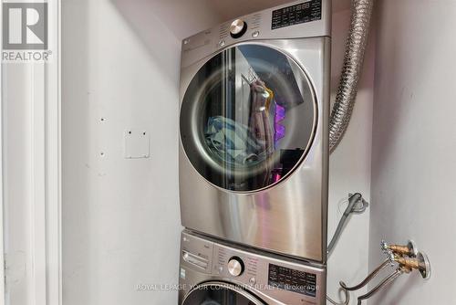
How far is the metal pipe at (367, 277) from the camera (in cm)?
83.1
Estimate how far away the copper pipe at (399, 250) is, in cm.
70.4
